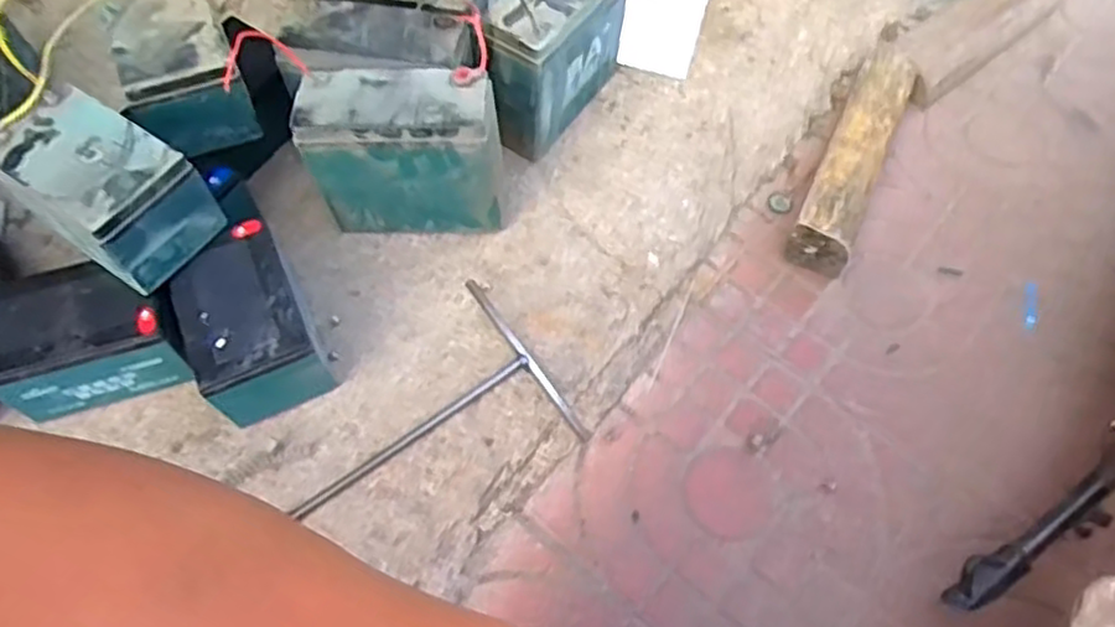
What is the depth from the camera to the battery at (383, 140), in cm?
78.2
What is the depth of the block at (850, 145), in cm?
91.5
